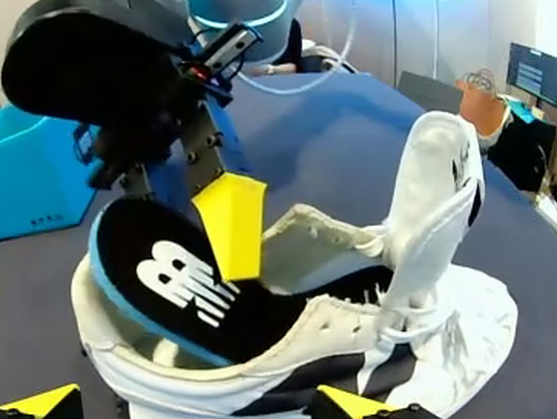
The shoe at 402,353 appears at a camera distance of 0.144 meters.
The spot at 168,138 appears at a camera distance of 0.161 meters.
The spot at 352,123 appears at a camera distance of 0.579 meters.
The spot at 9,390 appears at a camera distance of 0.165 meters.
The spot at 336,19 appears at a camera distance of 1.784 meters.
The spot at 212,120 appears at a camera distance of 0.134 meters.
